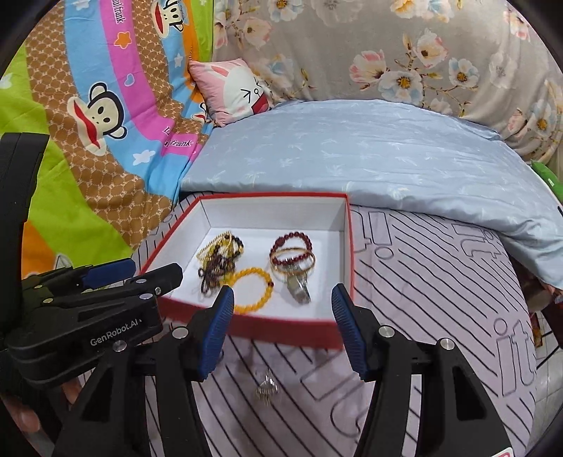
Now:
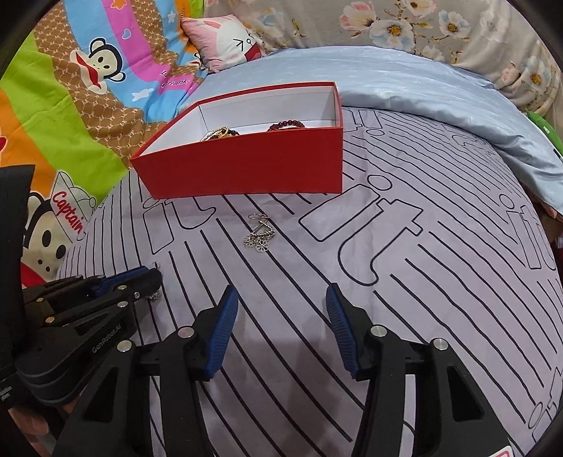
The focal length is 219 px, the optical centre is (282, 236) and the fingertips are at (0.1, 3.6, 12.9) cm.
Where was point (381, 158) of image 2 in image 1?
[386, 297]
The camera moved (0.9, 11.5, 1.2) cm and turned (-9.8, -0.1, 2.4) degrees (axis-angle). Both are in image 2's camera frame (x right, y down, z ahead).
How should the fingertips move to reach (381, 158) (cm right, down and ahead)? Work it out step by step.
Match in image 1: (386, 297)
Lens distortion: too large to triangulate
Depth ≈ 22.0 cm
Right of the camera ≈ 11.3 cm
Down from the camera ≈ -8.9 cm
From the fingertips = (right, down, depth) - fingertips = (11.3, -8.9, 22.0) - (0.1, 3.6, 12.9) = (11.2, -12.5, 9.1) cm
Is that point where the fingertips would close? no
